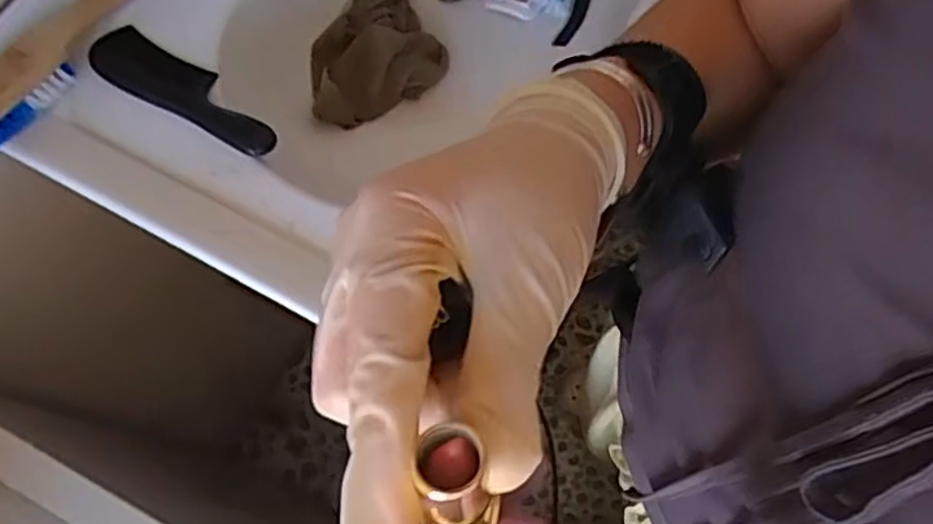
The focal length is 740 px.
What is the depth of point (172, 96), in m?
0.57
